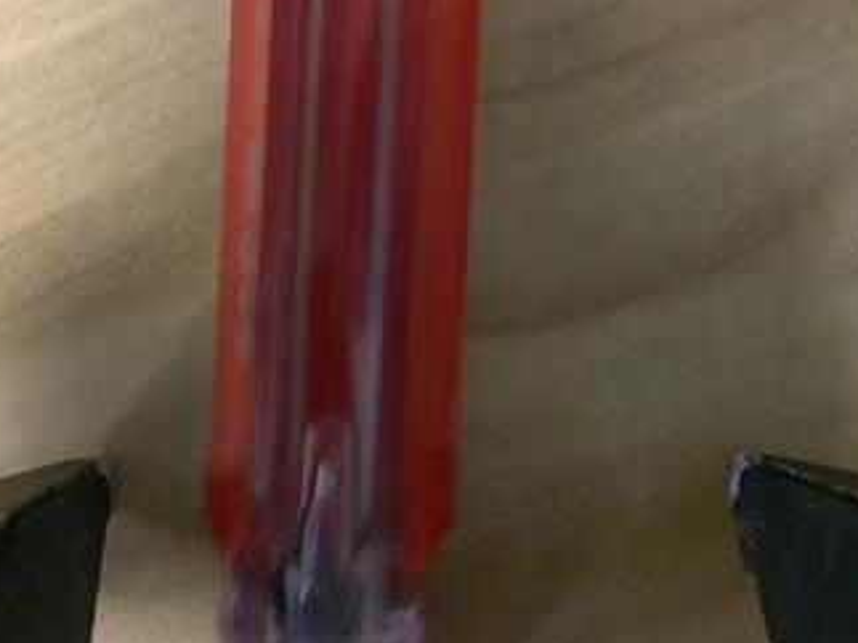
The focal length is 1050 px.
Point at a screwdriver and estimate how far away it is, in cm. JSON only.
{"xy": [354, 35], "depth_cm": 9.0}
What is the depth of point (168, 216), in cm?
10.8
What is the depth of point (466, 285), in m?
0.098
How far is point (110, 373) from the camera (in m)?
0.109
